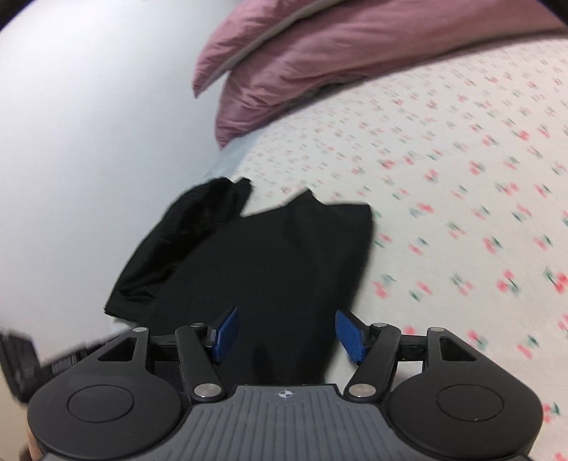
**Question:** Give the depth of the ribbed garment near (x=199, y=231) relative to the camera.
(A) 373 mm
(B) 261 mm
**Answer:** A

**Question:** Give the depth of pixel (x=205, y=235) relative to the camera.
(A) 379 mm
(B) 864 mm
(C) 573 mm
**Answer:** A

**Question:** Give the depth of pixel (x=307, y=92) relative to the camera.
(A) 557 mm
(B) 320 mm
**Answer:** A

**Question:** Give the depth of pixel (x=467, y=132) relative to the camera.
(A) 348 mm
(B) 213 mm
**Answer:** B

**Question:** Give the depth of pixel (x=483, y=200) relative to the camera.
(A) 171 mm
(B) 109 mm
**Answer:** A

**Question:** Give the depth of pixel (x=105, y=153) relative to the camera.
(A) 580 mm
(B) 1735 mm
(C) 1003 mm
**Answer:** C

